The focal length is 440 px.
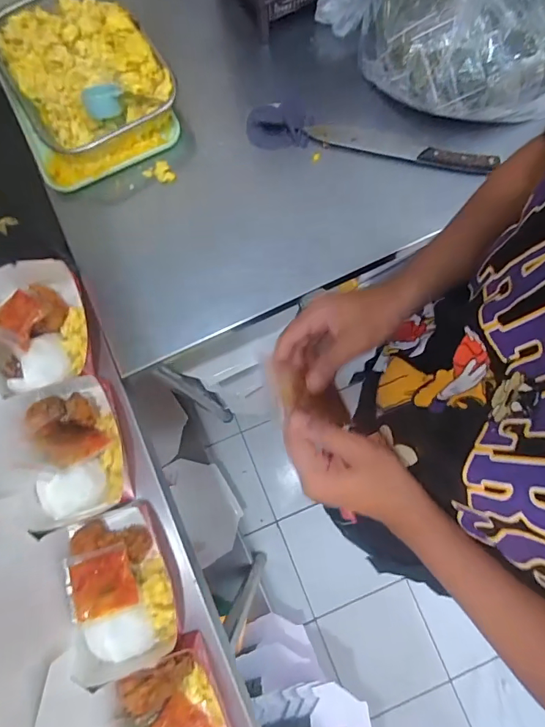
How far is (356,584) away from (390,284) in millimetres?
1138

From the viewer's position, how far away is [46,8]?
0.68m

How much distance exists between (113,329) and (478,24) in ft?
2.12

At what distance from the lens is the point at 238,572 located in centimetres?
119.1

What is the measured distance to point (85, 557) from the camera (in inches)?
21.75

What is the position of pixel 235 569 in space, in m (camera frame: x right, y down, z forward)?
(-0.098, 0.559, 1.201)

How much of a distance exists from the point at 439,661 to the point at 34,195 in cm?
150.1

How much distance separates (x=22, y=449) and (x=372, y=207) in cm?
57.9

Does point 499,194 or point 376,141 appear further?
point 376,141

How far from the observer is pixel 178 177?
0.68 meters

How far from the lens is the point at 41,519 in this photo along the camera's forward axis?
555mm

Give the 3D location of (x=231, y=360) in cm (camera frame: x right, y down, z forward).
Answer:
(-7.7, -0.7, 85.7)

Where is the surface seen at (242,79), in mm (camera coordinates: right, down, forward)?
(-48, -478, 742)

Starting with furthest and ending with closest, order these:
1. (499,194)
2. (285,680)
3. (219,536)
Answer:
1. (219,536)
2. (285,680)
3. (499,194)

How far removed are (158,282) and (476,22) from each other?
1.830 feet

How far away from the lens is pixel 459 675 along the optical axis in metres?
1.20

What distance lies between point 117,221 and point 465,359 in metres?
0.55

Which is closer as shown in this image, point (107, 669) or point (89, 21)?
point (107, 669)

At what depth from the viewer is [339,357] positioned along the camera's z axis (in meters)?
0.39

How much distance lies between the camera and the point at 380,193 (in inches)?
25.66

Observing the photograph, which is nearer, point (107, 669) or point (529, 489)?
point (529, 489)

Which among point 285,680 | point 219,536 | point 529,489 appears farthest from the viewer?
point 219,536

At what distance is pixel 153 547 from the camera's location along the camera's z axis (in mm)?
592
